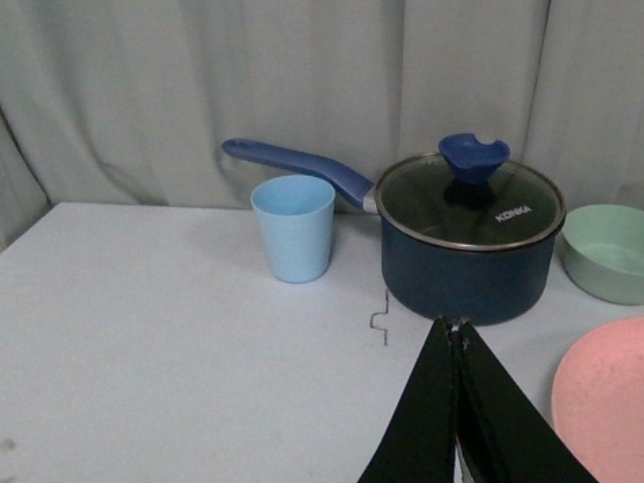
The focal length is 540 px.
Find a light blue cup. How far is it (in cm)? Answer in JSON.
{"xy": [294, 260], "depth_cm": 50.1}
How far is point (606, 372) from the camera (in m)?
0.416
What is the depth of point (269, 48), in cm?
49.6
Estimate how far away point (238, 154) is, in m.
0.547
